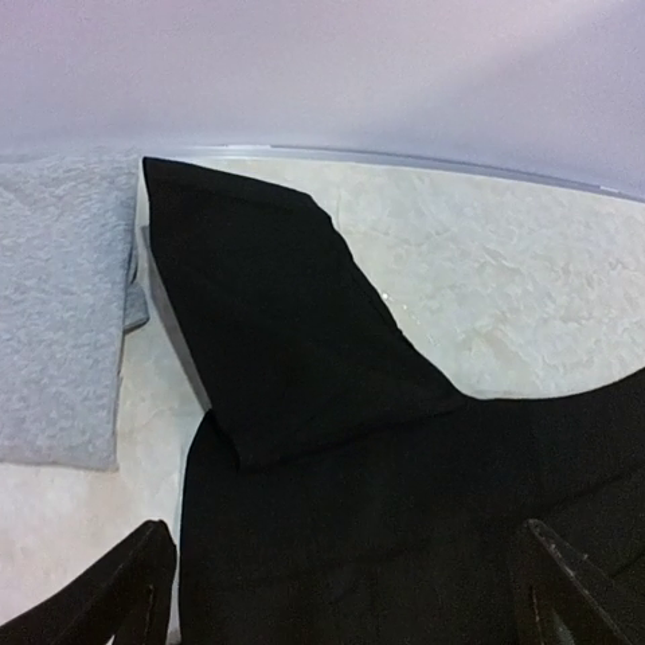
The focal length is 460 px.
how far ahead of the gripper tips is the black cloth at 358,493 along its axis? 16.0 cm
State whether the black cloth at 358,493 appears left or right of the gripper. right
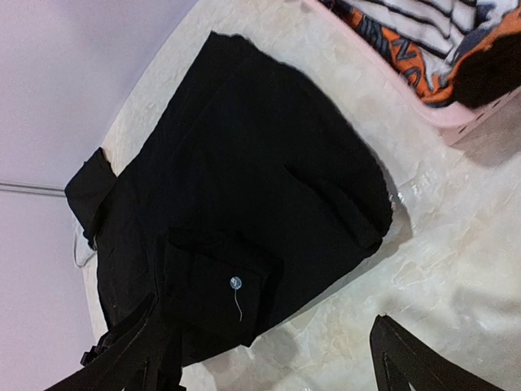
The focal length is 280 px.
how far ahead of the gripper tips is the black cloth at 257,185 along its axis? 18.2 cm
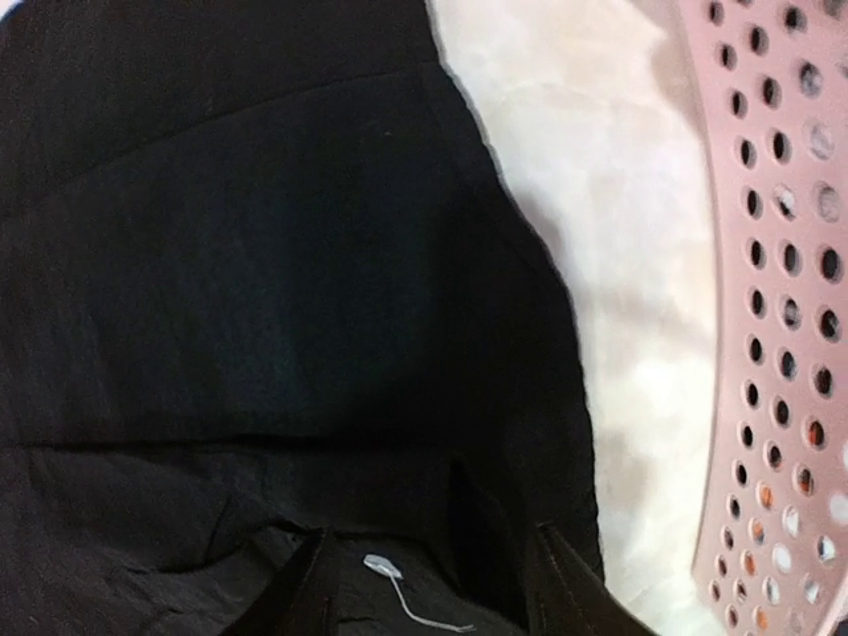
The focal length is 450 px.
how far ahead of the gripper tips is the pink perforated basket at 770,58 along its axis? 3.6 cm
